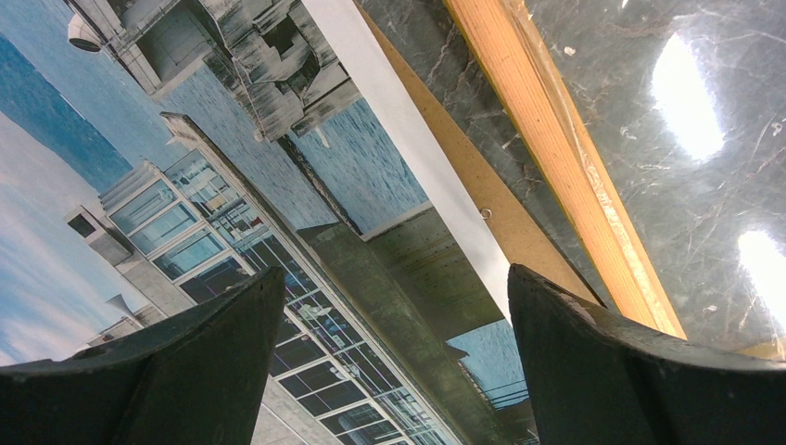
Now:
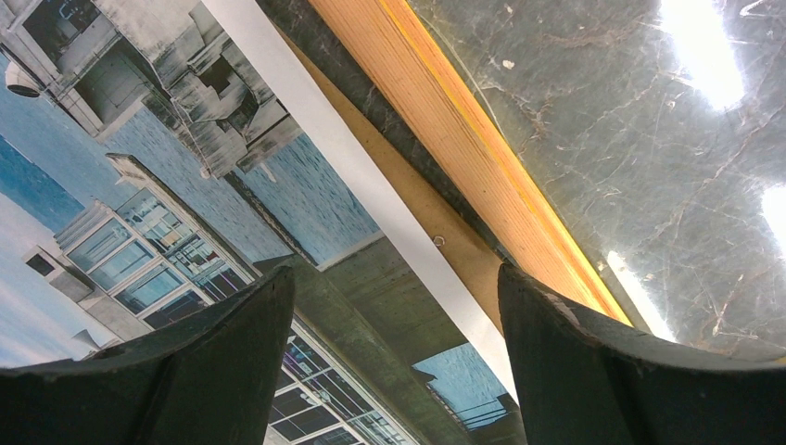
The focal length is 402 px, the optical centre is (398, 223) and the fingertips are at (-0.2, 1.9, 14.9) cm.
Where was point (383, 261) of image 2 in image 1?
[428, 232]
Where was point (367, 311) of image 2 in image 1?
[407, 283]
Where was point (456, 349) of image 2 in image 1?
[491, 325]
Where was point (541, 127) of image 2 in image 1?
[594, 115]
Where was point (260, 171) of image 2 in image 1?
[315, 135]
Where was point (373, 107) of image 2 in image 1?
[440, 68]
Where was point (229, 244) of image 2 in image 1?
[275, 210]
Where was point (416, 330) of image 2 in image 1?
[454, 304]
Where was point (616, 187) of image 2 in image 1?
[660, 178]
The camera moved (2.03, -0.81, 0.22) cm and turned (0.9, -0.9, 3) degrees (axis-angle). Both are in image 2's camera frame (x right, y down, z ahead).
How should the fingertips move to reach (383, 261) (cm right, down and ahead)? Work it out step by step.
Same point in image 1: (428, 232)
Lens distortion: small
Without the rotation = (428, 232) rotated by (-0.9, 0.9, -3) degrees = (435, 237)
Parallax in x = 435 − 383 = 52 px
Pixels from centre = 435 − 398 = 37 px
Depth = (focal length × move right − pixels from centre × move ahead) ÷ parallax = (402 × 2.03 − 37 × 0.22) ÷ 52 = (816.06 − 8.14) ÷ 52 = 807.92 ÷ 52 = 15.5 cm
Right of the camera = (x − centre x) × depth ÷ focal length = (383 − 398) × 15.5 ÷ 402 = -0.6 cm
Down from the camera = (y − centre y) × depth ÷ focal length = (261 − 223) × 15.5 ÷ 402 = 1.5 cm
From the fingertips = (right, down, depth) − fingertips = (-0.6, 1.5, 15.5) − (-0.2, 1.9, 14.9) = (-0.4, -0.4, 0.6) cm
Would closing now pinch that exact spot? maybe
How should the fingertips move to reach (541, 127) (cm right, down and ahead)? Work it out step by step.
Same point in image 1: (594, 115)
Lens distortion: small
Without the rotation = (594, 115) rotated by (-0.9, 0.9, -3) degrees = (595, 111)
Parallax in x = 595 − 541 = 54 px
Pixels from centre = 595 − 398 = 197 px
Depth = (focal length × move right − pixels from centre × move ahead) ÷ parallax = (402 × 2.03 − 197 × 0.22) ÷ 54 = (816.06 − 43.34) ÷ 54 = 772.72 ÷ 54 = 14.3 cm
Right of the camera = (x − centre x) × depth ÷ focal length = (541 − 398) × 14.3 ÷ 402 = 5.1 cm
Down from the camera = (y − centre y) × depth ÷ focal length = (127 − 223) × 14.3 ÷ 402 = -3.4 cm
From the fingertips = (right, down, depth) − fingertips = (5.1, -3.4, 14.3) − (-0.2, 1.9, 14.9) = (5.3, -5.3, -0.6) cm
Would closing now pinch that exact spot? no
